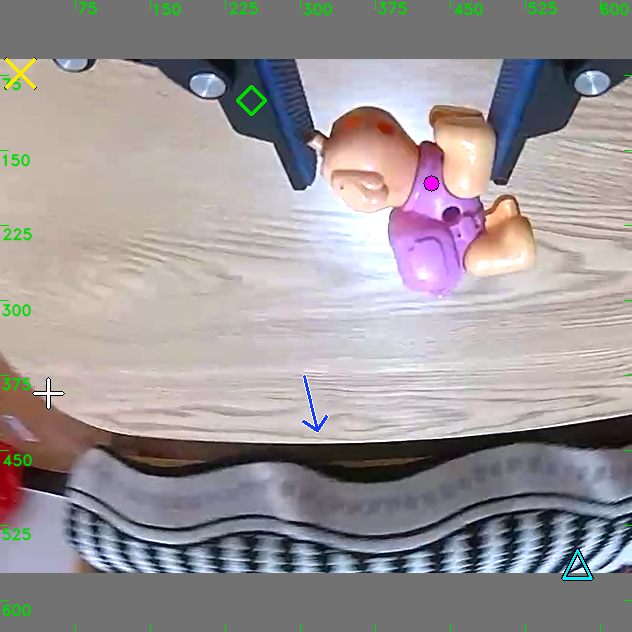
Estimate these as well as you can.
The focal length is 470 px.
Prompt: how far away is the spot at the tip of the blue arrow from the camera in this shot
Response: ~42.1 cm

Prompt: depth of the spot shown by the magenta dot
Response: ~11.7 cm

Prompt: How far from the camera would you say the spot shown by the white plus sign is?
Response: ~42.5 cm

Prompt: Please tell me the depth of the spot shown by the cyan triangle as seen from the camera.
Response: ~74.0 cm

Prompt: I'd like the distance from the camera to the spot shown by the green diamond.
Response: ~8.8 cm

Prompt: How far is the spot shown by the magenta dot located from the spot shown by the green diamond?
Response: ~5.3 cm

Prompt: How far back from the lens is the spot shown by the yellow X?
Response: ~19.9 cm

